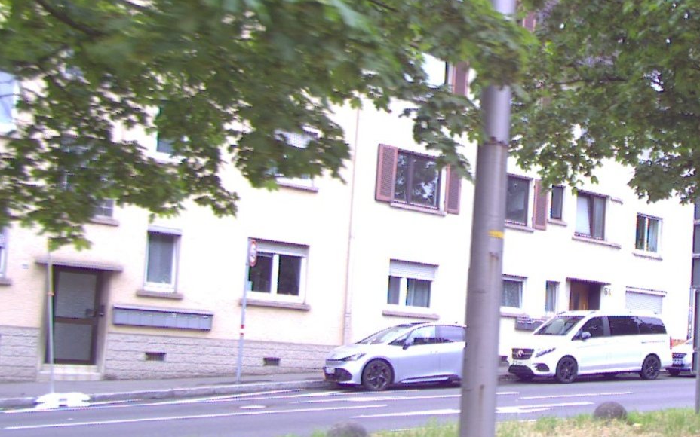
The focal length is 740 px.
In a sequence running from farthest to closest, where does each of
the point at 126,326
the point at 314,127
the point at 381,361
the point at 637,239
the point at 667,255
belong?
the point at 637,239 → the point at 667,255 → the point at 126,326 → the point at 381,361 → the point at 314,127

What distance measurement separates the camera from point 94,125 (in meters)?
6.02

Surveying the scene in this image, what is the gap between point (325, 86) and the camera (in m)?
3.07

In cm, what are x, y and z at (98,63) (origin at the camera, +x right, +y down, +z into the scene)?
(-92, -55, 311)

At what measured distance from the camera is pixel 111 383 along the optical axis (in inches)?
632

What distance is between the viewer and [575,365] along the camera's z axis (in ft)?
61.9

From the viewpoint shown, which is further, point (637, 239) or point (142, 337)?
point (637, 239)

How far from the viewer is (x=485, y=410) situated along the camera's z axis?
5.13 meters

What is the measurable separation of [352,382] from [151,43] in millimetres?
15102

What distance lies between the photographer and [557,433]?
26.0 ft

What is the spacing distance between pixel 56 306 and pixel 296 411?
8.49 m

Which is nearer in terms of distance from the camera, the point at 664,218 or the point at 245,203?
the point at 245,203

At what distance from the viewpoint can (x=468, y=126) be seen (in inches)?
200

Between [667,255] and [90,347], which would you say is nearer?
[90,347]

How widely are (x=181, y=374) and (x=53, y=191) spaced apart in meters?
12.5

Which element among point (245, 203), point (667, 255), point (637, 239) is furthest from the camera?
point (637, 239)

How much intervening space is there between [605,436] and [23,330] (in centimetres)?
1353

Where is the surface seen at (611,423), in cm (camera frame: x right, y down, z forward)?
(323, 244, 866)

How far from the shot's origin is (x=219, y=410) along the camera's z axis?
38.8ft

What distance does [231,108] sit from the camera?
4.35 m

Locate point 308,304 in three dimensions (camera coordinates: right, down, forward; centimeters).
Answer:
(-105, 217, 1976)

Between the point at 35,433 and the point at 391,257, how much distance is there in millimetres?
12466

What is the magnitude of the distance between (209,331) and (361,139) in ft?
20.8
